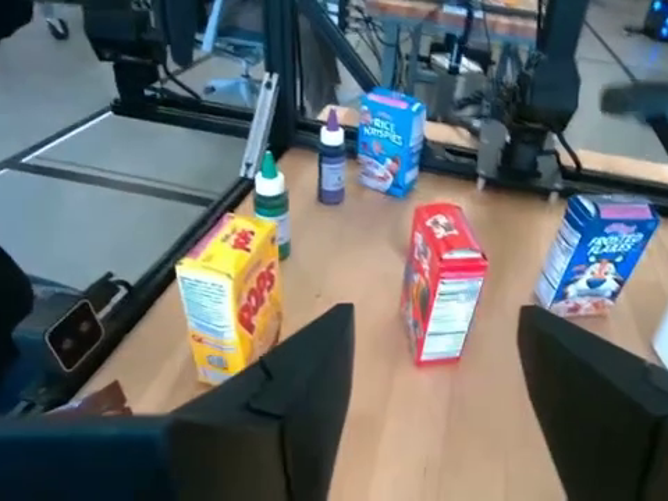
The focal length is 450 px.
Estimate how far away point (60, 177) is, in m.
1.979
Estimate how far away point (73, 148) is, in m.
2.185
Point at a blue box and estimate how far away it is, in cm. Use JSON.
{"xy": [393, 112], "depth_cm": 55.2}
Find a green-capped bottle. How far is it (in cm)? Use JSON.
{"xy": [272, 199], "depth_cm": 43.9}
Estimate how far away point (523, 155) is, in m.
0.639
